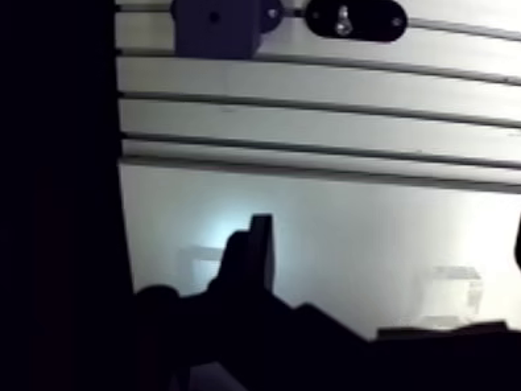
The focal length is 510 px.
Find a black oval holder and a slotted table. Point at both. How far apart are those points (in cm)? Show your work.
Black oval holder: at (355, 17), depth ≈ 49.6 cm
Slotted table: at (438, 111), depth ≈ 54.2 cm
Offset in the image plane ≈ 13.1 cm
Depth offset = 54.2 - 49.6 = 4.6 cm
Straight-line distance = √(offset in the image plane² + depth offset²) = √(13.1² + 4.6²) = 13.9 cm
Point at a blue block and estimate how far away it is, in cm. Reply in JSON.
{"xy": [216, 16], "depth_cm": 44.5}
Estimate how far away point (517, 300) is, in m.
0.622
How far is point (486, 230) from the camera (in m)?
0.585
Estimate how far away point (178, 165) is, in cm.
57.2
